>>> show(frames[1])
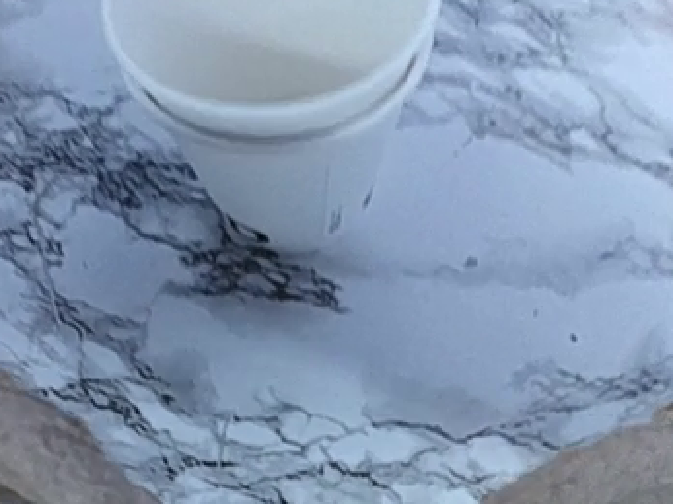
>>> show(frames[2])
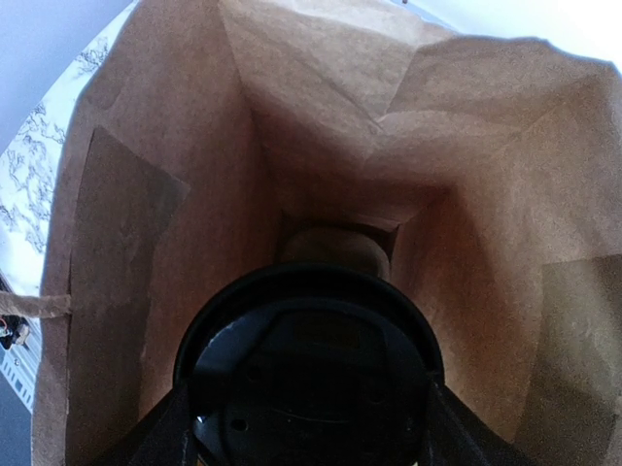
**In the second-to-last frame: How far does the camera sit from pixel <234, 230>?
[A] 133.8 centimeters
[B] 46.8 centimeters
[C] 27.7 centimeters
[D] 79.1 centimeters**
C

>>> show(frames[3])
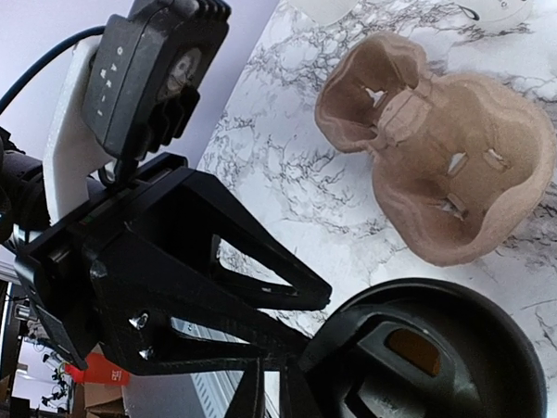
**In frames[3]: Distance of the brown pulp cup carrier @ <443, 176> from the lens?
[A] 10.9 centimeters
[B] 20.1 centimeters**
B

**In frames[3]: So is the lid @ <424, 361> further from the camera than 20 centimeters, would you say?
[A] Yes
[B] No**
B

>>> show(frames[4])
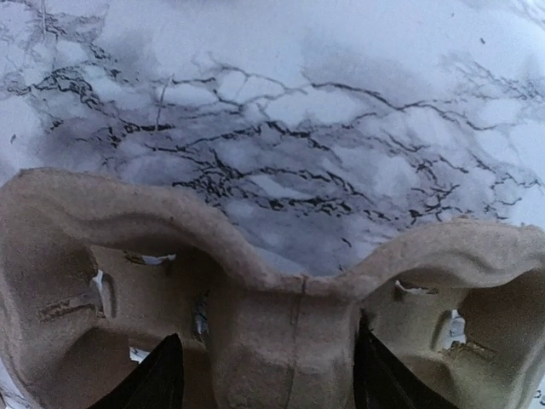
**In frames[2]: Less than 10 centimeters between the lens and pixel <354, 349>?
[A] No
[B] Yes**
B

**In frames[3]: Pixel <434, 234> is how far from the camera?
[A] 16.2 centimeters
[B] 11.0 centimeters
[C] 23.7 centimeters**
A

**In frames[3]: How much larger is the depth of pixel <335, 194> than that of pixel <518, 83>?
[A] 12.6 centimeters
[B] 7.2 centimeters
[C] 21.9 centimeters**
A

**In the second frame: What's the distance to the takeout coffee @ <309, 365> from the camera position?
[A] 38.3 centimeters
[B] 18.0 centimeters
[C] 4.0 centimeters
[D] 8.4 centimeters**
D

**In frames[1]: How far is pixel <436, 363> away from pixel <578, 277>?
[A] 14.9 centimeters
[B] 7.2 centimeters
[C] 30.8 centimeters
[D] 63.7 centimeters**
B

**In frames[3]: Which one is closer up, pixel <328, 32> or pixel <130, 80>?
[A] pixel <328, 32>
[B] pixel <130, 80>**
B

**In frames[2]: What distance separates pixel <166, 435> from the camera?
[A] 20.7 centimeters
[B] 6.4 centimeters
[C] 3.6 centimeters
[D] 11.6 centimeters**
B

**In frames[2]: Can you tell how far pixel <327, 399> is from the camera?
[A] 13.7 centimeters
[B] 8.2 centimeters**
B

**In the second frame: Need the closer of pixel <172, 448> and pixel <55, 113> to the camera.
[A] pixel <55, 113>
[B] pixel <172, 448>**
B

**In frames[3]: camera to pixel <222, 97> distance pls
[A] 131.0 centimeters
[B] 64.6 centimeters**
B

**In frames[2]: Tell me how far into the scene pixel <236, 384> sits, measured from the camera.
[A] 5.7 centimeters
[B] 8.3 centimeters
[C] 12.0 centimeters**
B

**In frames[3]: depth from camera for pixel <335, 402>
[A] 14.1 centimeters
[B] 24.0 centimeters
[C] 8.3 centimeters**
C

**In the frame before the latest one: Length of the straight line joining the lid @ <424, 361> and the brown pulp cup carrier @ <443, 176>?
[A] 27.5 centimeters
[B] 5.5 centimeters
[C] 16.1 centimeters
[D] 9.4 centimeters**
C

